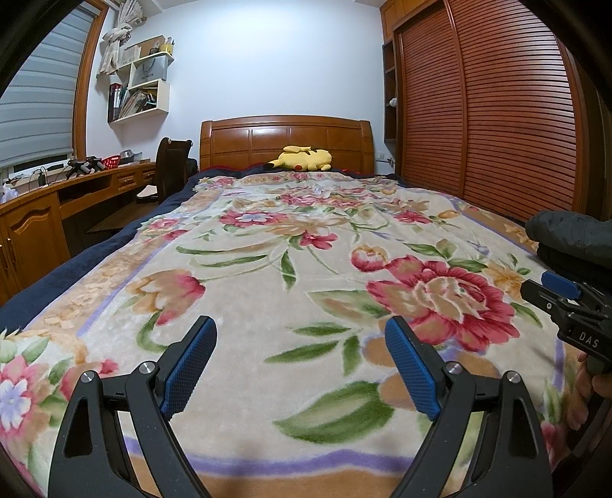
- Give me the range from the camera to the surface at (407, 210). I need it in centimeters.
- 73 cm.
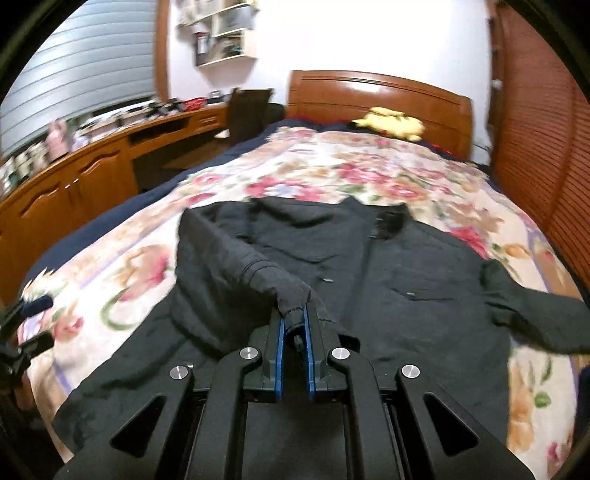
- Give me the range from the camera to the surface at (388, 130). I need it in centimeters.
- 118 cm.
